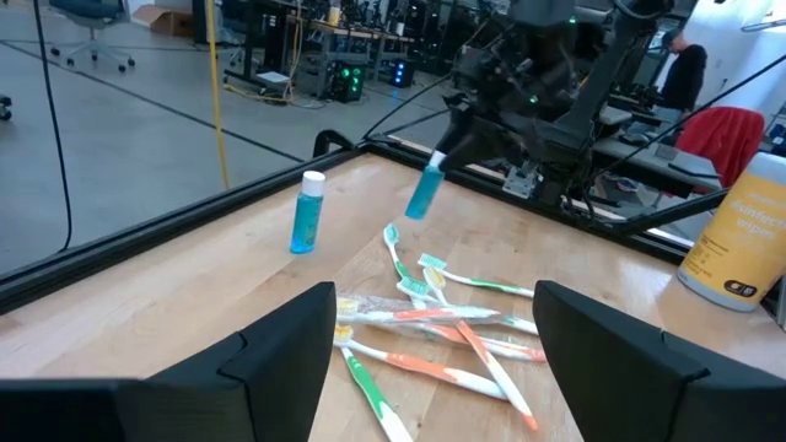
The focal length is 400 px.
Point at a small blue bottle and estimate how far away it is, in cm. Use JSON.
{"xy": [312, 188], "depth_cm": 41.4}
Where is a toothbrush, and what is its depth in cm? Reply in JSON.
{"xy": [457, 376], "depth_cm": 32.8}
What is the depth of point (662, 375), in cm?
6.2
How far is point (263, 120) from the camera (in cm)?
368.9
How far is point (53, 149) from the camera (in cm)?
228.0
